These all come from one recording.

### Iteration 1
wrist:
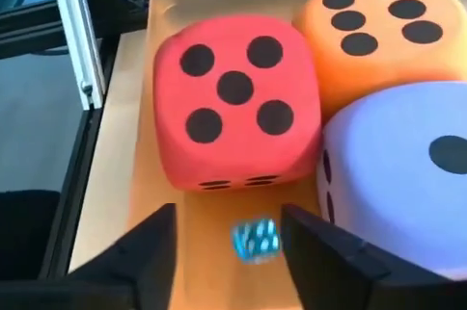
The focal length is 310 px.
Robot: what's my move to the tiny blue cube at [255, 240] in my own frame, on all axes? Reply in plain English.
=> In the end effector's own frame, reaching the tiny blue cube at [255, 240] takes a move of 0.010 m to the right, 0.021 m down and 0.012 m forward.

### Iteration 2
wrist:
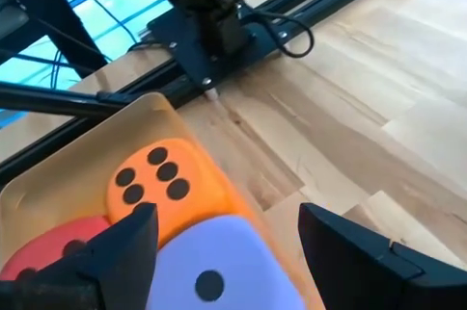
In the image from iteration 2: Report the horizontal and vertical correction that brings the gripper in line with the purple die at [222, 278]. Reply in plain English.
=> To aim the arm at the purple die at [222, 278], jog it 0.001 m to the left and 0.066 m down.
